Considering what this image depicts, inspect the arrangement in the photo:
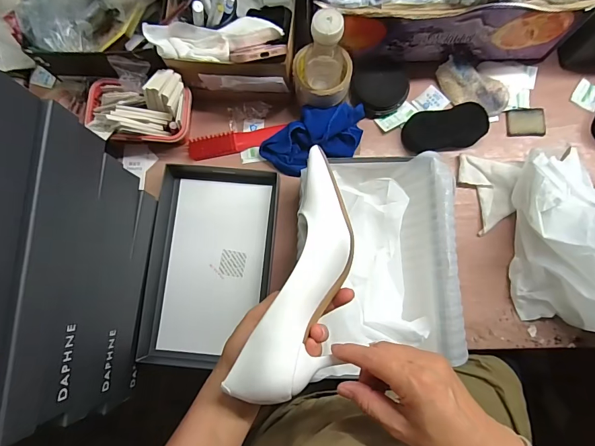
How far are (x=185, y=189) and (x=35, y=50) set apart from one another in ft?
0.979

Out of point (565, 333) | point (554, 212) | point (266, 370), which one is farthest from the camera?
point (565, 333)

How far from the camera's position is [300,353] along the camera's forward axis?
0.321 meters

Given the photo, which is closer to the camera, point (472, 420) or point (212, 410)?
point (472, 420)

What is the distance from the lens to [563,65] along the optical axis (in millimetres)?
621

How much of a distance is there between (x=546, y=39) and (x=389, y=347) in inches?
21.77

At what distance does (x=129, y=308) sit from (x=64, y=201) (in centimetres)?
20.5

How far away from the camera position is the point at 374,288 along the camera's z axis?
546 millimetres

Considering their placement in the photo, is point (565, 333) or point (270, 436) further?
point (565, 333)

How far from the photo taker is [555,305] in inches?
21.76

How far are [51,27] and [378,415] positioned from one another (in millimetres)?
664

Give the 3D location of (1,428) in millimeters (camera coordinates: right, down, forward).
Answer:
(-237, 165, 302)

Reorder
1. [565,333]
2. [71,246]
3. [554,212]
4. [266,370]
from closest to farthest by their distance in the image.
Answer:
[266,370]
[71,246]
[554,212]
[565,333]

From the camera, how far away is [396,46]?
0.593m

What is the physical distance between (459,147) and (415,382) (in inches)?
17.64

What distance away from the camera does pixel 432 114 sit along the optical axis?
1.923ft

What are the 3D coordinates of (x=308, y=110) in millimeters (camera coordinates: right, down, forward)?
(18, -177, 592)

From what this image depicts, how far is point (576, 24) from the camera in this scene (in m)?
0.544

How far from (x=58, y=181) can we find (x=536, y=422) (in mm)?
1351

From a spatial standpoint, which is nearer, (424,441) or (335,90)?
(424,441)

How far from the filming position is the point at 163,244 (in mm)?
600

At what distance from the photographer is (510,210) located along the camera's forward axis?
58.1 centimetres

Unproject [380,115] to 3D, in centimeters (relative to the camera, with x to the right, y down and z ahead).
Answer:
(14.1, -18.2, 63.4)
